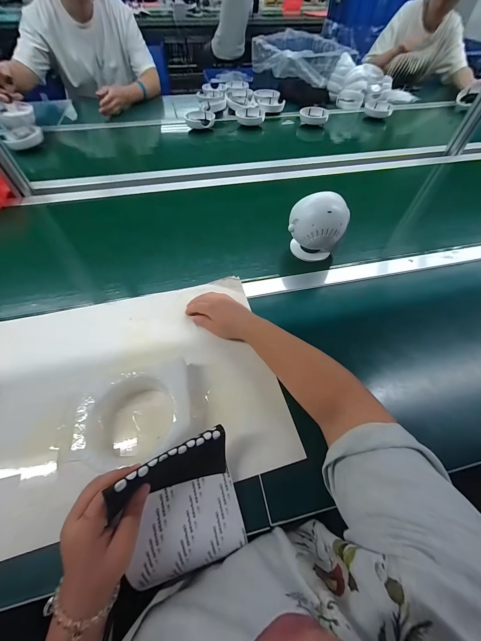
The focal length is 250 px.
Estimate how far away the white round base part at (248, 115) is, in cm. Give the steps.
Edge pixels: (235, 116), (265, 116)
Actual size ≈ 12.5 cm
Size in the image = 265 - 235 = 30 px
Distance from the camera = focal length * actual size / size in the image = 250 * 12.5 / 30 = 104.2 cm
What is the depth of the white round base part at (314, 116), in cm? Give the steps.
Edge pixels: (299, 116), (328, 116)
Actual size ≈ 12.6 cm
Size in the image = 328 - 299 = 29 px
Distance from the camera = focal length * actual size / size in the image = 250 * 12.6 / 29 = 108.6 cm
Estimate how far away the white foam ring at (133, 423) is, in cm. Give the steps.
Edge pixels: (76, 438), (189, 403)
Actual size ≈ 16.5 cm
Size in the image = sqrt((189 - 76)^2 + (438 - 403)^2) = 118 px
Distance from the camera = focal length * actual size / size in the image = 250 * 16.5 / 118 = 35.0 cm
